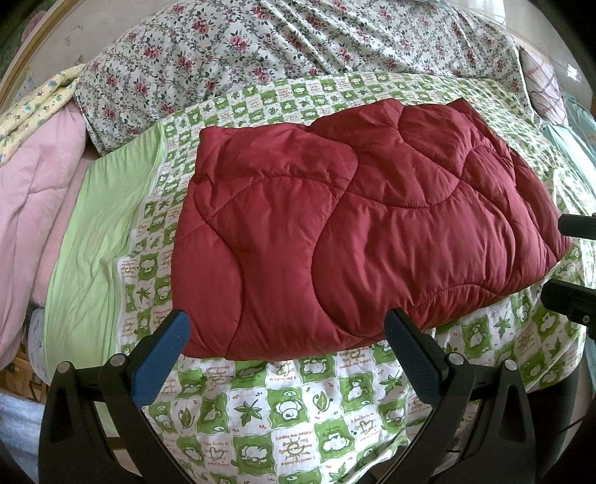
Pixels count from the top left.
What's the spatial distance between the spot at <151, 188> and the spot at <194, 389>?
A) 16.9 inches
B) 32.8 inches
A
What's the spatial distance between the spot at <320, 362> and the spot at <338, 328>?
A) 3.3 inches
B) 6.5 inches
A
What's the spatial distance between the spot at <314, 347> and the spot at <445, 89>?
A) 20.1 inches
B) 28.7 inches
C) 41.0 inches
B
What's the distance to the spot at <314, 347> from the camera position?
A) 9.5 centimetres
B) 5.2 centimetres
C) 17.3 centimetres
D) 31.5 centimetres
C
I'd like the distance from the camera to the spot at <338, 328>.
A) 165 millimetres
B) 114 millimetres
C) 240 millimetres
A
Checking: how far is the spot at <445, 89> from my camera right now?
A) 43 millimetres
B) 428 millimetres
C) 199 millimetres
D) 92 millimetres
B
